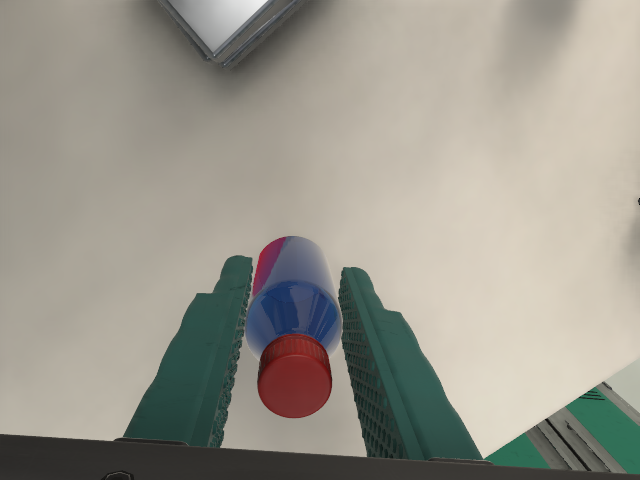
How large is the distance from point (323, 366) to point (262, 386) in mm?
20

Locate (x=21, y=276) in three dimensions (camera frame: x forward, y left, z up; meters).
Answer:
(0.291, 0.186, -0.023)

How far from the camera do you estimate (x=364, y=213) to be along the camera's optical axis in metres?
0.293

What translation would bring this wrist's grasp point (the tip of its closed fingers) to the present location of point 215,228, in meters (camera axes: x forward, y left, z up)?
(0.083, 0.054, 0.028)

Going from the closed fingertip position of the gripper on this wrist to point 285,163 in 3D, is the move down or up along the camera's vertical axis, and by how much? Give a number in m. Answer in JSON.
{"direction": "up", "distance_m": 0.067}

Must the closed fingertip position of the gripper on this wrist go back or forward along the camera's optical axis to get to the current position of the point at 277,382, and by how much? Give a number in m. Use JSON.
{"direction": "back", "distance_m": 0.061}

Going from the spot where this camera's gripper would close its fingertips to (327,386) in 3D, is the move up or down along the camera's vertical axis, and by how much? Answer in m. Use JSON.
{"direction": "down", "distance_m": 0.025}

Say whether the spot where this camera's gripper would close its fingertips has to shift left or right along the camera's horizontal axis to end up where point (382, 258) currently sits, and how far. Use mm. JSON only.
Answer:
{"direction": "right", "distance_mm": 52}

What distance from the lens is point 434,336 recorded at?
320mm

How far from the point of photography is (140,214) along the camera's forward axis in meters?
0.285

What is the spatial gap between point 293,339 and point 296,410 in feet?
0.073

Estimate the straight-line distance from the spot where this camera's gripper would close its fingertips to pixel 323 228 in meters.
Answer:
0.093

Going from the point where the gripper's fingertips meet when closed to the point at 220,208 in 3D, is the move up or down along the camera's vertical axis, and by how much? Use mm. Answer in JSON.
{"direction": "up", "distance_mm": 40}

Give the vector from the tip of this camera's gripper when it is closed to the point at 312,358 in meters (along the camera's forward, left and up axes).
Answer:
(-0.063, -0.009, -0.016)

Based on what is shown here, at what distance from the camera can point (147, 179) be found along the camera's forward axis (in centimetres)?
27.9

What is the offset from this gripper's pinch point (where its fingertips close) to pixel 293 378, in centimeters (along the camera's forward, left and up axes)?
(-6.1, -0.3, -2.2)

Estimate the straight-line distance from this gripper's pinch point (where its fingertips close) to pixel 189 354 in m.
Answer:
0.092

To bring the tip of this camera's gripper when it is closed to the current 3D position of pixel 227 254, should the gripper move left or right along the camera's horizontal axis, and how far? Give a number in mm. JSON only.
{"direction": "left", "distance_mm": 48}

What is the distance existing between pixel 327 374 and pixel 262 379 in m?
0.020

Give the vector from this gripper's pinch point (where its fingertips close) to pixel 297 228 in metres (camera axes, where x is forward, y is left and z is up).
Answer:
(0.086, 0.003, 0.028)
